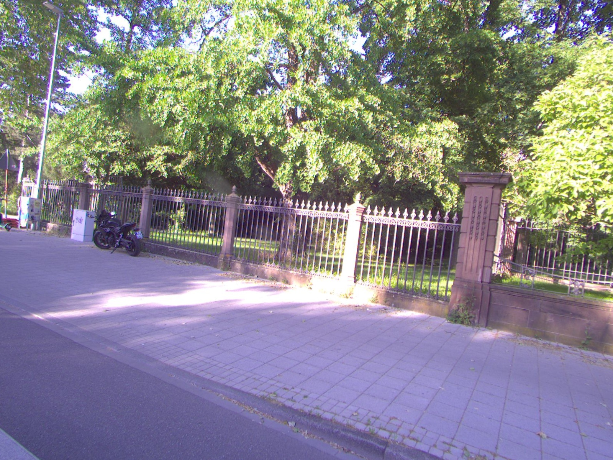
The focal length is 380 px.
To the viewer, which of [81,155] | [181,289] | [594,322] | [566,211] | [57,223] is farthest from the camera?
[57,223]

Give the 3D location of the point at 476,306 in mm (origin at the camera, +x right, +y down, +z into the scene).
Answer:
(3098, 1343, 6832)

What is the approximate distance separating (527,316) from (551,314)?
0.36m

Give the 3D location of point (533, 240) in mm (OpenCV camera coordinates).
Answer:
(16281, 700, 26987)

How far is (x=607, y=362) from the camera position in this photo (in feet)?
18.0

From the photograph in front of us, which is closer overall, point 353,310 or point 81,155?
point 353,310

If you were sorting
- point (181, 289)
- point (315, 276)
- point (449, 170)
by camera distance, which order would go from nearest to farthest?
point (181, 289)
point (315, 276)
point (449, 170)

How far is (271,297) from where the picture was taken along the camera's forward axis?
7.62 meters

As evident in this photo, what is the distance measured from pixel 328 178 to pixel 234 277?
3.27 metres

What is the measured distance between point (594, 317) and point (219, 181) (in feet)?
84.9

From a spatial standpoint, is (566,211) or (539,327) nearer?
(566,211)

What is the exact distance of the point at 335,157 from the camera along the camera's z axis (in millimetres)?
8915

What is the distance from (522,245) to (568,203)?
61.7 ft

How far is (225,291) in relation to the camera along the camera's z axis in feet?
25.7

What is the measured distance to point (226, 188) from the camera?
29872 millimetres

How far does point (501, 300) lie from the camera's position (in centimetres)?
677

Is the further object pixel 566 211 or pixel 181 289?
pixel 181 289

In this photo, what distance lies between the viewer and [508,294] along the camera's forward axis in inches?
265

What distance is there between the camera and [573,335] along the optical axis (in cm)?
618

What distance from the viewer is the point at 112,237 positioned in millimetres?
11211

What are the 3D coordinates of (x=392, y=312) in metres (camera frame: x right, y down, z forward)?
(1.67, 1.55, 7.26)

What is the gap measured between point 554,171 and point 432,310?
3.28 metres

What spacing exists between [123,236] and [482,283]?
9.46m
